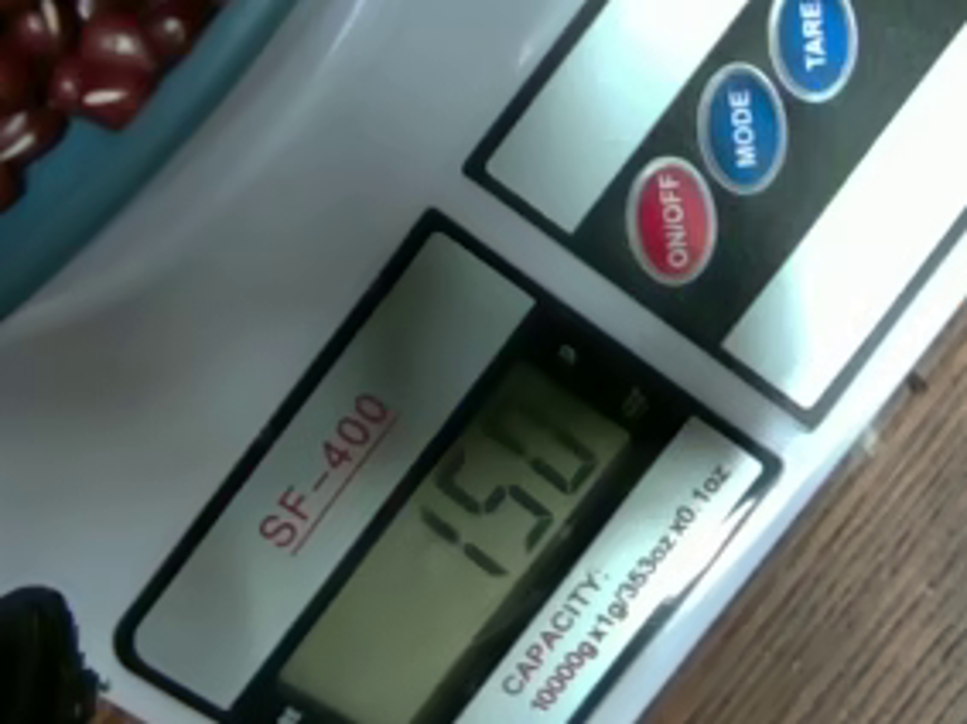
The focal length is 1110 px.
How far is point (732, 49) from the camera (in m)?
0.135
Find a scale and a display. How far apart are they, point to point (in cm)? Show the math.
Scale: pixel (404, 428), depth ≈ 13.6 cm
Display: pixel (466, 544), depth ≈ 14.0 cm
Offset across the image ≈ 1.7 cm
Depth offset = 14.0 - 13.6 = 0.4 cm
Straight-line distance = √(offset across the image² + depth offset²) = √(1.7² + 0.4²) = 1.7 cm
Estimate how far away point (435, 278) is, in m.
0.134
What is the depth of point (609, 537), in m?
0.142
